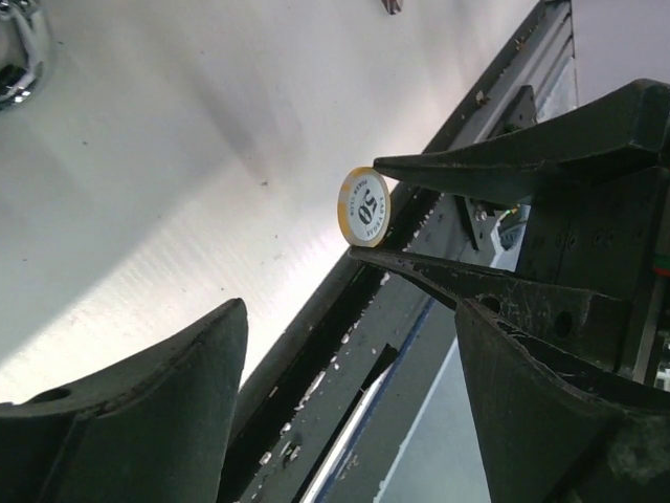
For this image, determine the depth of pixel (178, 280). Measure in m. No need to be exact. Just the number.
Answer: 0.19
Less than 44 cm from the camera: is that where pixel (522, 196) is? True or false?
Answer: True.
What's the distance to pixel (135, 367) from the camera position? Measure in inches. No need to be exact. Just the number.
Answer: 4
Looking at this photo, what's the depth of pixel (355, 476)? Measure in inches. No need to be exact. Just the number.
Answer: 12
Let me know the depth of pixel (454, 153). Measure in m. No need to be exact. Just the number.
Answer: 0.18
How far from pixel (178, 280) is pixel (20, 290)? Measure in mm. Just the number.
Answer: 56
